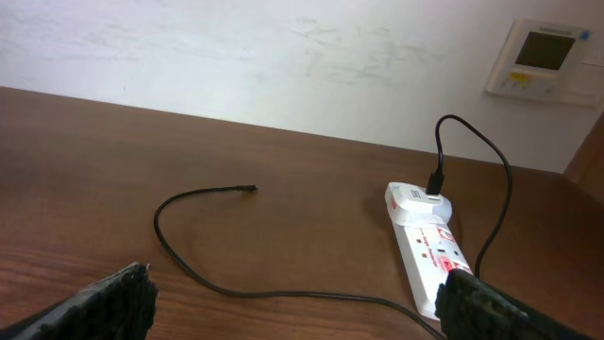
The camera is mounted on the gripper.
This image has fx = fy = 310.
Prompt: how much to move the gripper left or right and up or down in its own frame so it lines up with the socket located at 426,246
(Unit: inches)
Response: Right 5.4 in; down 5.7 in.

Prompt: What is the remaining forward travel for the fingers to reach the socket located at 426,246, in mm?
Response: 198 mm.

